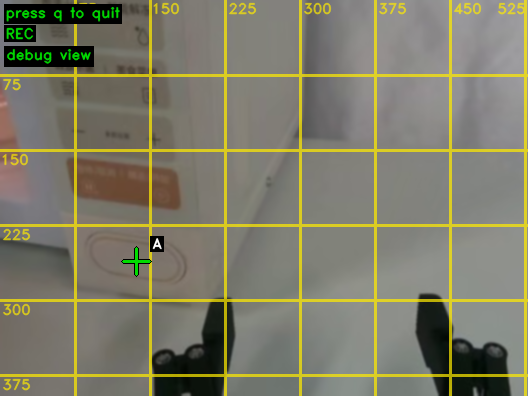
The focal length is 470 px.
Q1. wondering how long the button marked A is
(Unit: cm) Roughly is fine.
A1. 6 centimetres

